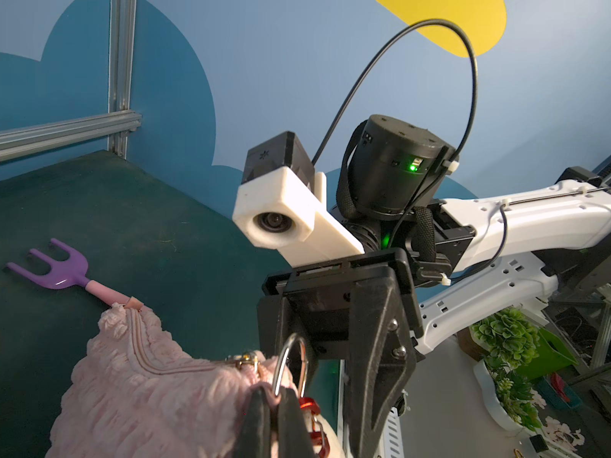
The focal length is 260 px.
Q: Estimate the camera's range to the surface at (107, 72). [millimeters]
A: about 539 mm
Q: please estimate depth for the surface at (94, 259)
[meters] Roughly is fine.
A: about 0.39 m
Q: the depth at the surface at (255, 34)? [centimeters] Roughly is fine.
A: about 53 cm
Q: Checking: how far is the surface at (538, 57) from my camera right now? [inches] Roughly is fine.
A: about 20 in
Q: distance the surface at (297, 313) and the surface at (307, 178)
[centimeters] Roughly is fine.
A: about 9 cm
